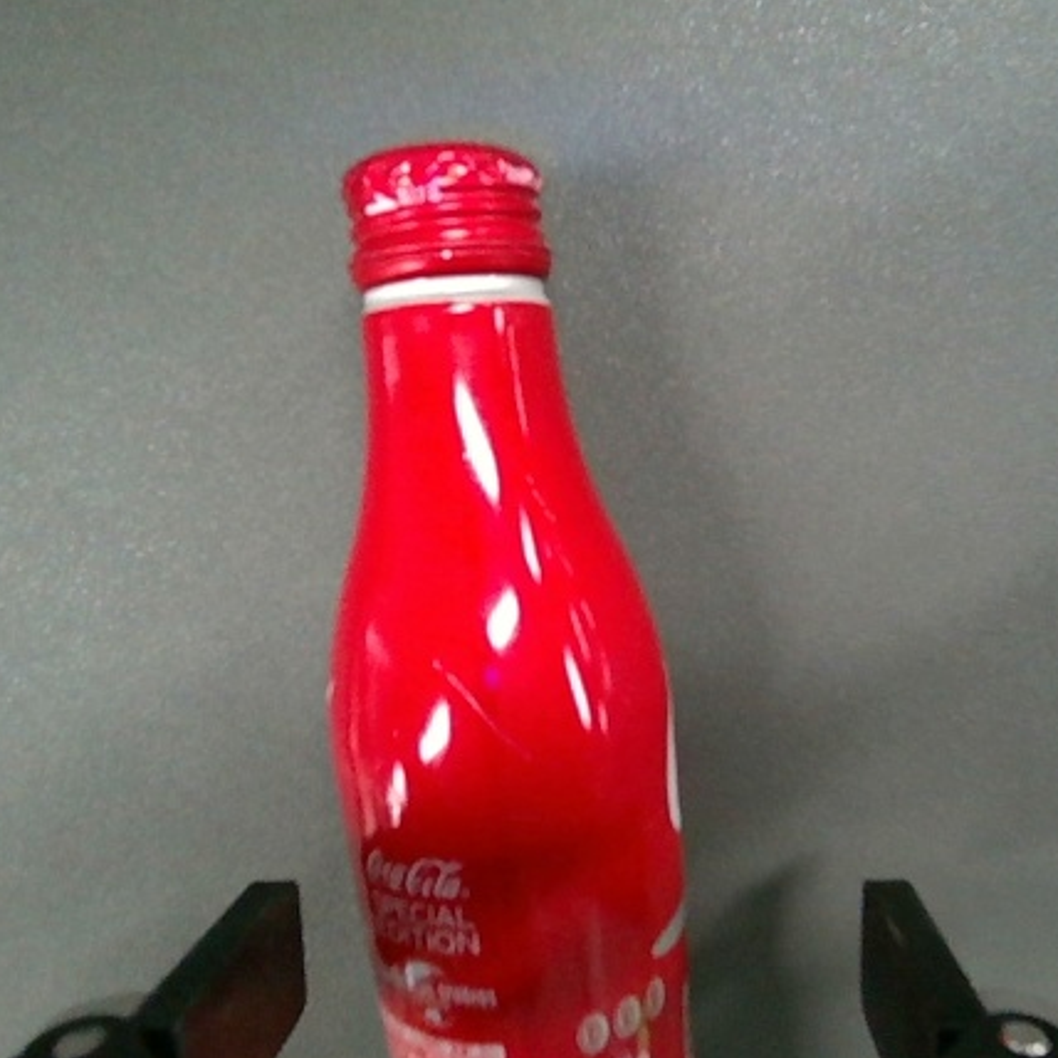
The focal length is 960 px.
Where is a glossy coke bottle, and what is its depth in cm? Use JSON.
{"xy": [507, 723], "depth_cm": 12.0}
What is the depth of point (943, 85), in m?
0.158
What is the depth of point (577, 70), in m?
0.158
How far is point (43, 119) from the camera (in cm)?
15.9
